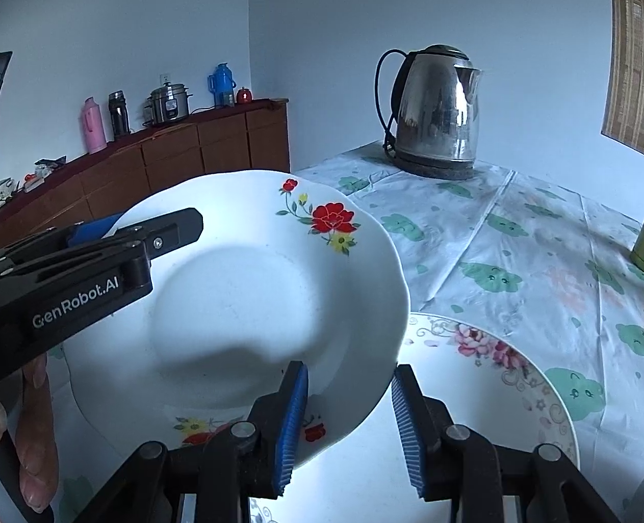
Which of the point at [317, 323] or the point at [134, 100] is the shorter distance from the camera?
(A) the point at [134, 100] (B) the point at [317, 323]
B
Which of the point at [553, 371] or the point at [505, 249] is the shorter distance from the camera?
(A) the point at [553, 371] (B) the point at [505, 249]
A
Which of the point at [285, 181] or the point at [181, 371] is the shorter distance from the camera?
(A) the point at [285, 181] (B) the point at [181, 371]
B
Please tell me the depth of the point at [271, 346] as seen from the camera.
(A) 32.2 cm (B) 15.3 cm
B
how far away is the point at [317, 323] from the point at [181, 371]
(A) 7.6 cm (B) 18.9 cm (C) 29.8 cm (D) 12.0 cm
A
